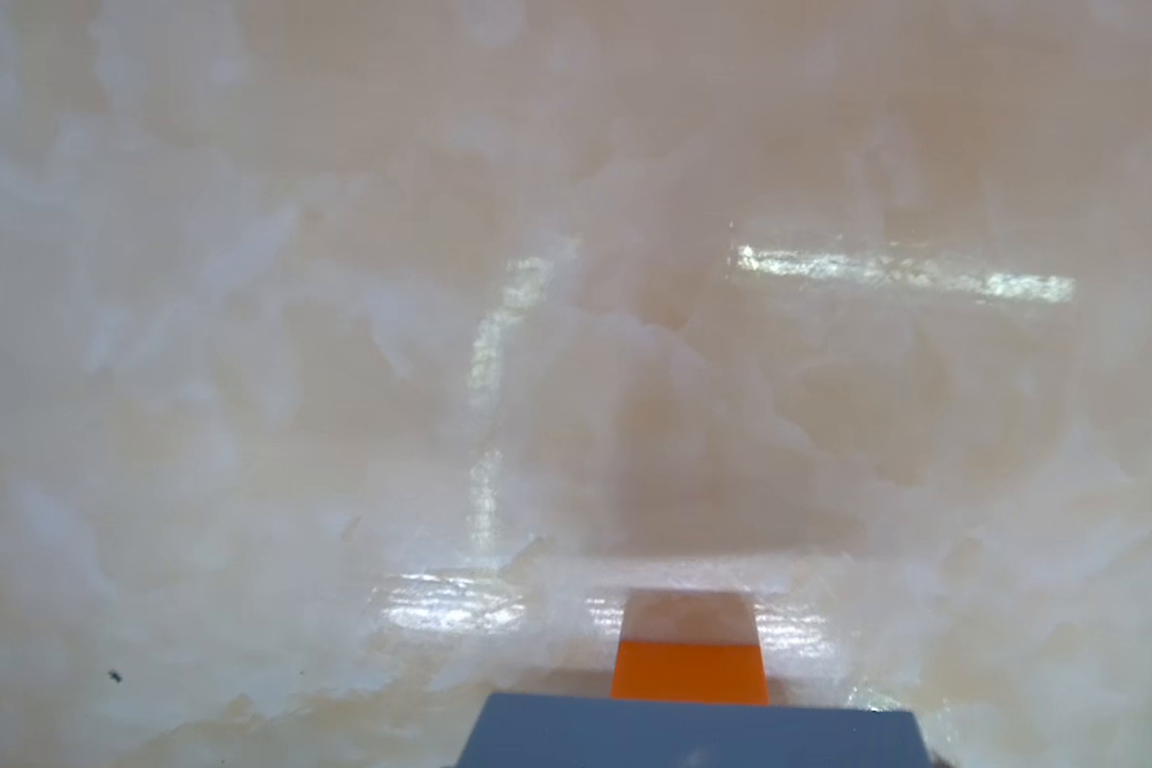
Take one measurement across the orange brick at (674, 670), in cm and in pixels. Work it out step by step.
Physical size ≈ 3.2 cm
Edges: (615, 668), (763, 675)
Size in the image = sqrt((763 - 615)^2 + (675 - 668)^2) = 148 px
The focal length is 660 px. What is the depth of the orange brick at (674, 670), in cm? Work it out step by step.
Distance from the camera = focal length * physical size / size in the image = 660 * 3.2 / 148 = 14.3 cm
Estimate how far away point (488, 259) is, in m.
0.124
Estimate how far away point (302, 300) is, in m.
0.126
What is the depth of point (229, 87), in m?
0.116
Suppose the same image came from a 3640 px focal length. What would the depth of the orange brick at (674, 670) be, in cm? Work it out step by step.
Distance from the camera = focal length * physical size / size in the image = 3640 * 3.2 / 148 = 78.7 cm
